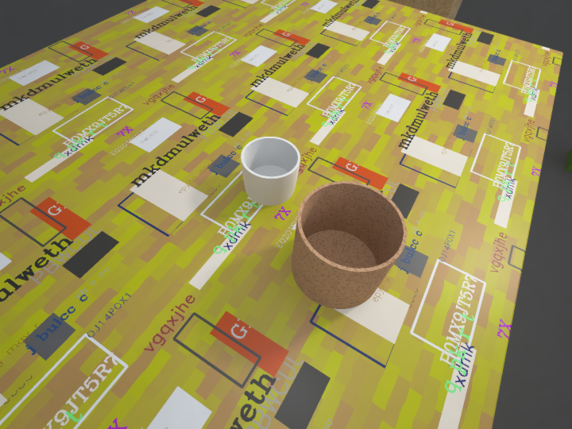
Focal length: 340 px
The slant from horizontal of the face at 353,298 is 90 degrees.
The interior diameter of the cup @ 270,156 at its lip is 63 mm.
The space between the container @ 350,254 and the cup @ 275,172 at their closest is 51 mm.
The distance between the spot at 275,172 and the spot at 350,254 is 143 mm.
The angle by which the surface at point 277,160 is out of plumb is 4 degrees.
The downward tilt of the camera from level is 54 degrees.
